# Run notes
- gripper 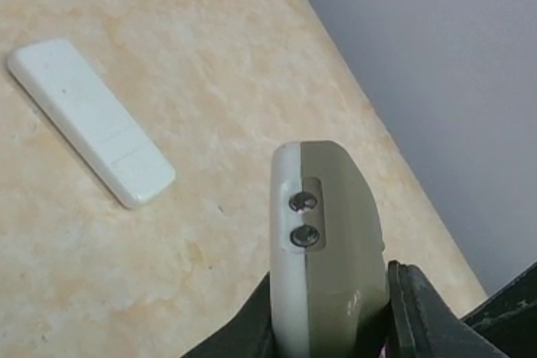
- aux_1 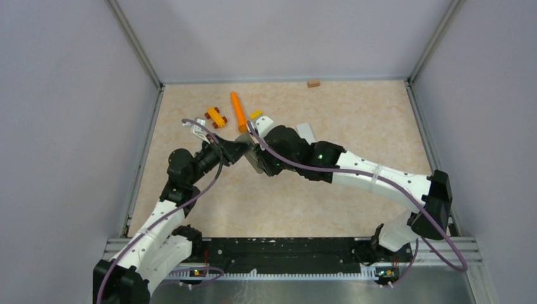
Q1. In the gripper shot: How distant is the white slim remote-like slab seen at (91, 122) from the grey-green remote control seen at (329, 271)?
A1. 37.8cm.

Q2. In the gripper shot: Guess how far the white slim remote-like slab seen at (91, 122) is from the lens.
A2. 43.9cm.

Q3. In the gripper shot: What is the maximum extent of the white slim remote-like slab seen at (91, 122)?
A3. 13.3cm.

